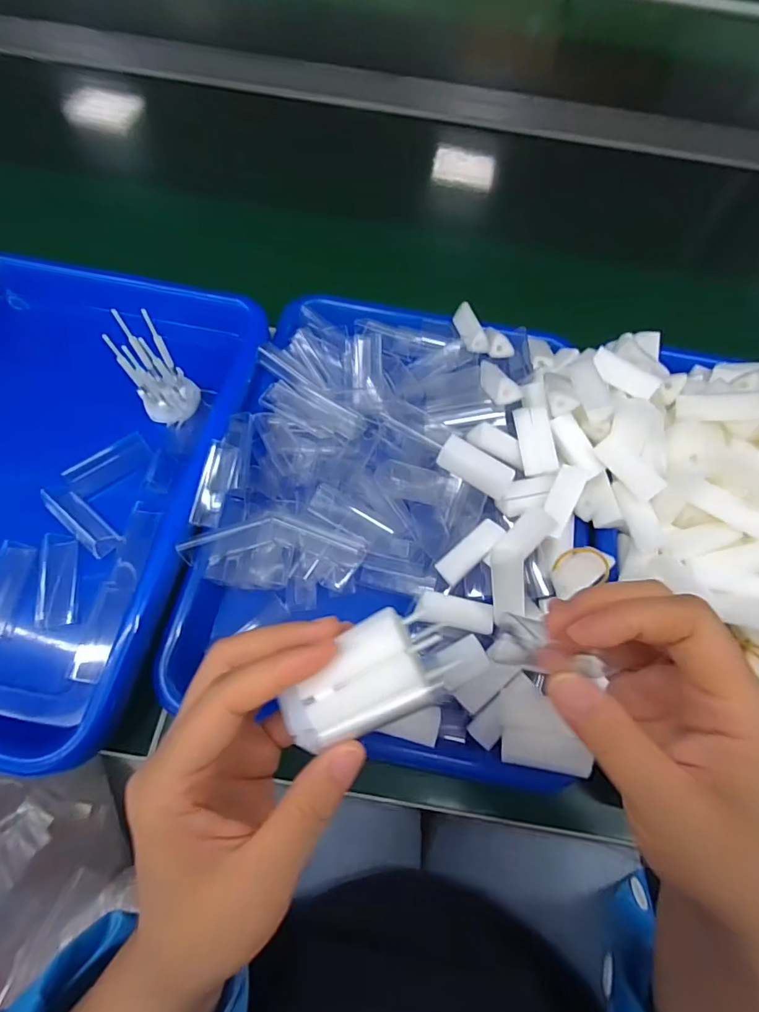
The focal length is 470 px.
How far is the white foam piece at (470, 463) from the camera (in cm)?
28.7
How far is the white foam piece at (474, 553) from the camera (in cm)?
28.8
